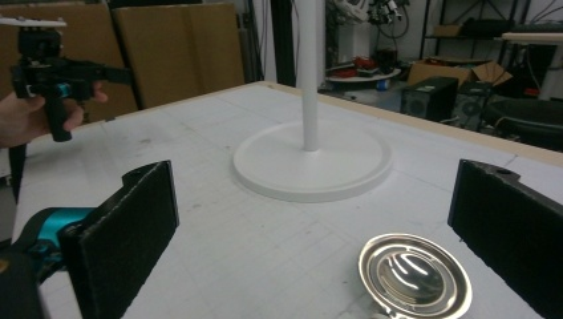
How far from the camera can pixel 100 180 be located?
38.5 cm

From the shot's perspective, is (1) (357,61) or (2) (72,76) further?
(1) (357,61)

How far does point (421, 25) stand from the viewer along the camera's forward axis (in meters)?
3.127

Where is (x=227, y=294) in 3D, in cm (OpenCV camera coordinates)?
(-3.9, 9.9, 21.1)

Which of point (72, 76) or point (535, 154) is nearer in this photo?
point (535, 154)

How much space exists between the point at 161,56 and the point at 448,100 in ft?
5.909

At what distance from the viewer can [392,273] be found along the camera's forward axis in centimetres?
20.9

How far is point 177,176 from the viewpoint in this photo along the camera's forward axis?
0.377 metres

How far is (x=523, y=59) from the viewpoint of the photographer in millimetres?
2379

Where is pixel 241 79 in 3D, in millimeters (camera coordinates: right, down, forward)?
(-316, -629, 2272)

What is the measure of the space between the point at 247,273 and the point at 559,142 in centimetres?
111.6

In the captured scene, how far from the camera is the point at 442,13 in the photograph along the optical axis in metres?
2.956

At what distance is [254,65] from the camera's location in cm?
232.5

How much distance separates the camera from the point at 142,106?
6.327 ft

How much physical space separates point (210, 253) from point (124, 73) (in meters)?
0.323

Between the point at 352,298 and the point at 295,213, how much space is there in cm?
10.4

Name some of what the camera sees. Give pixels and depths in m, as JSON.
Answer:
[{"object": "bowl", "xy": [416, 275], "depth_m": 0.204}]

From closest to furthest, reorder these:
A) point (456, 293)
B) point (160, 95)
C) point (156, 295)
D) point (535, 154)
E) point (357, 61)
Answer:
point (456, 293) < point (156, 295) < point (535, 154) < point (160, 95) < point (357, 61)
